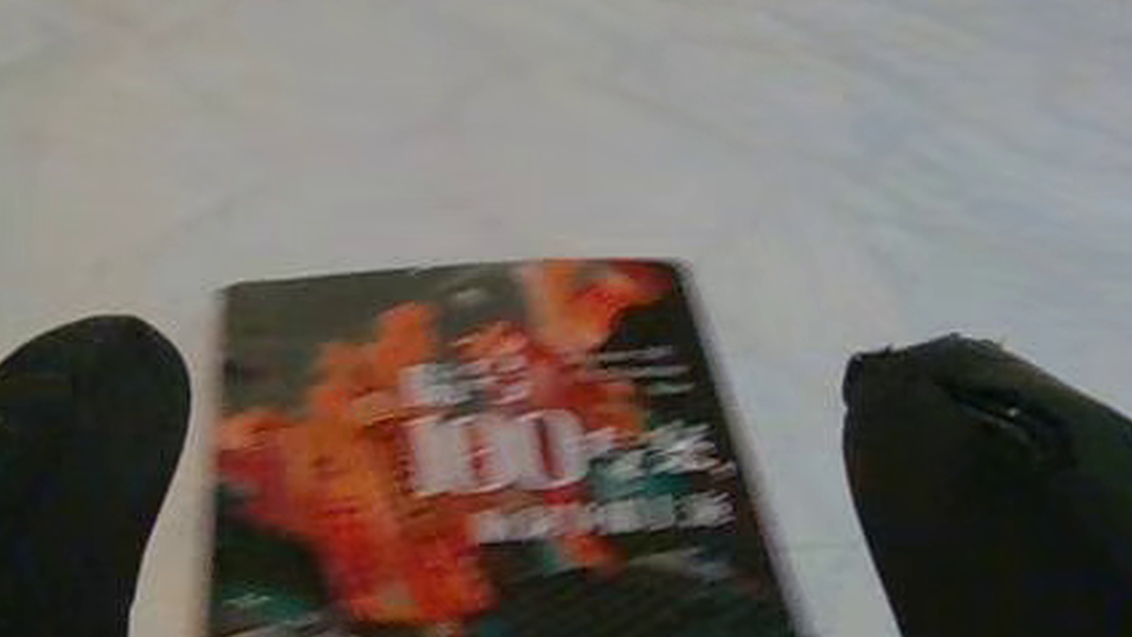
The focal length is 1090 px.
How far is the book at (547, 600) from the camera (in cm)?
25.5
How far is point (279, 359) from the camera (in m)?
0.296
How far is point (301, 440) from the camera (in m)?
0.277
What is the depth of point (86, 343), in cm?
9.0
